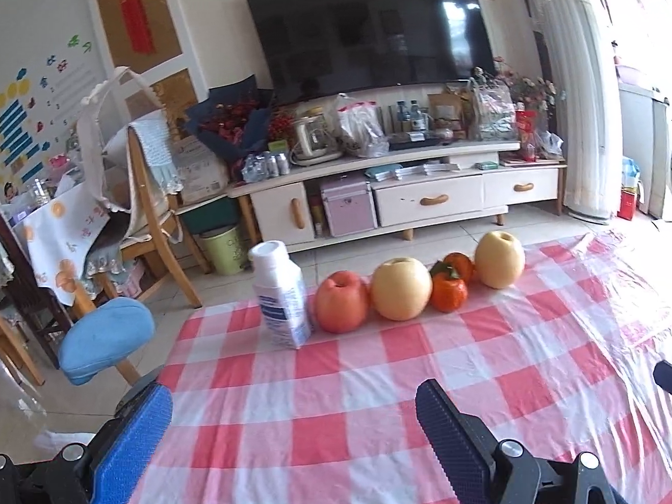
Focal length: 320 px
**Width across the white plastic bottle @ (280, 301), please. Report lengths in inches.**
~2.3 inches

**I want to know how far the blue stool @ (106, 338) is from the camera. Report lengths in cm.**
~62.2 centimetres

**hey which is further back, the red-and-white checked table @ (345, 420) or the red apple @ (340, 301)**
the red apple

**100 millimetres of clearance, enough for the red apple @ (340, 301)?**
yes

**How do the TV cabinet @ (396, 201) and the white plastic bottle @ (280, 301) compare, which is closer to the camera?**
the white plastic bottle

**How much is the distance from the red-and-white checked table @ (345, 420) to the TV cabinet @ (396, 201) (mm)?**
~1240 millimetres

